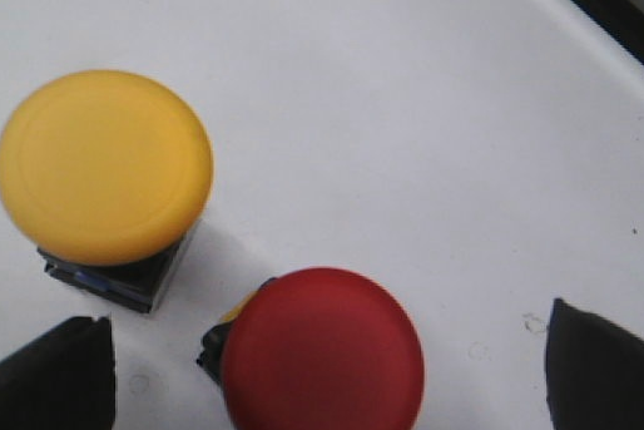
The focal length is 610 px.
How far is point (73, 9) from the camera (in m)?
0.201
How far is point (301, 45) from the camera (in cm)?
21.7
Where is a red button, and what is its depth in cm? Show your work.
Pixel: (322, 365)
Opposite edges: (222, 374), (422, 374)
Apparent size = 422 - 222 = 200 px
Actual size ~ 3.8 cm
Depth = focal length * actual size / apparent size = 610 * 3.8 / 200 = 11.6 cm
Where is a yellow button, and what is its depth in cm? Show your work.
Pixel: (105, 156)
Opposite edges: (104, 70), (104, 265)
Apparent size = 265 - 70 = 195 px
Actual size ~ 3.8 cm
Depth = focal length * actual size / apparent size = 610 * 3.8 / 195 = 11.9 cm
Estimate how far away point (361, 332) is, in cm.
11.7
